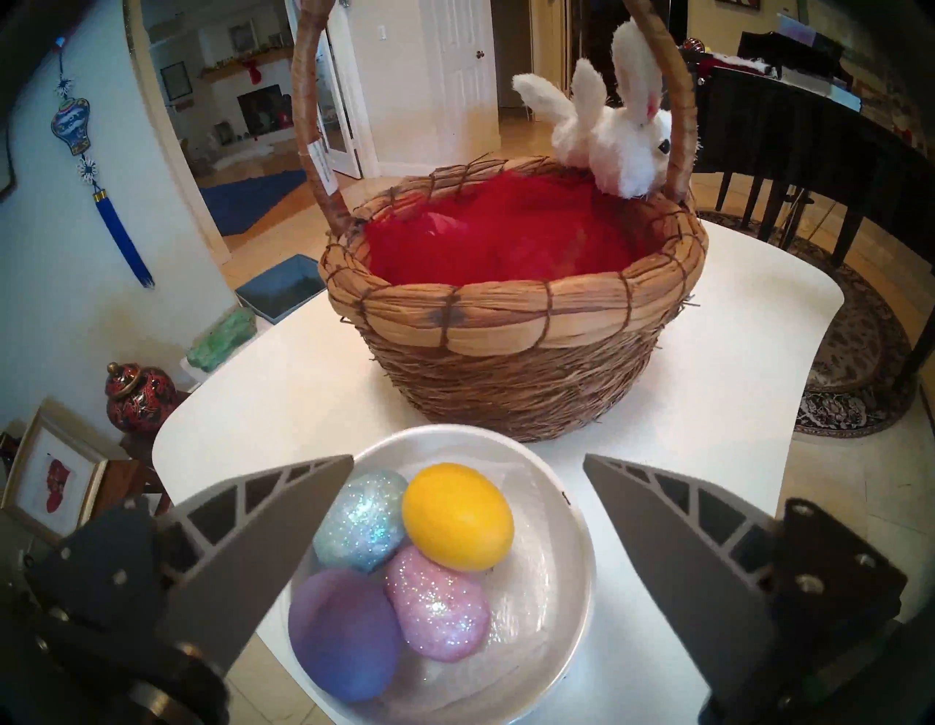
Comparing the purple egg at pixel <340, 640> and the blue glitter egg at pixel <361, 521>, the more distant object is the blue glitter egg.
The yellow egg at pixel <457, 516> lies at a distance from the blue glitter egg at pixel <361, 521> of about 49mm.
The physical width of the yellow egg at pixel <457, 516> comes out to 48mm.
